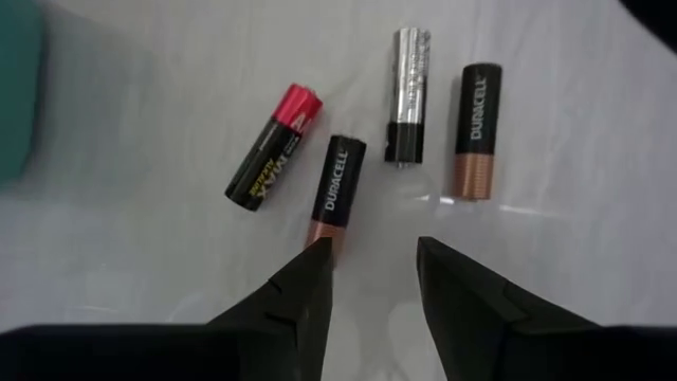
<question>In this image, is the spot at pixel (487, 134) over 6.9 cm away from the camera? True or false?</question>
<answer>True</answer>
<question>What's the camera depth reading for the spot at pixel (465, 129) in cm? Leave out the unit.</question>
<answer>12.3</answer>
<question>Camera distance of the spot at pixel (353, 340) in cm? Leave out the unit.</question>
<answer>13.6</answer>
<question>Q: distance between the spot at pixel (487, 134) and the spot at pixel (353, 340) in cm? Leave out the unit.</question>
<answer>9.3</answer>
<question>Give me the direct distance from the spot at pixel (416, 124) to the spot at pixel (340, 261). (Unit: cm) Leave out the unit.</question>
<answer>6.0</answer>
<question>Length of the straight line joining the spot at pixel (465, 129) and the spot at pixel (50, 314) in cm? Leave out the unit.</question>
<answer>18.4</answer>
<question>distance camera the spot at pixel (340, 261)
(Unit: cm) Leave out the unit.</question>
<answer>13.6</answer>
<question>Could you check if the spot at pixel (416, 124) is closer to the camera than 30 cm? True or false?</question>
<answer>True</answer>
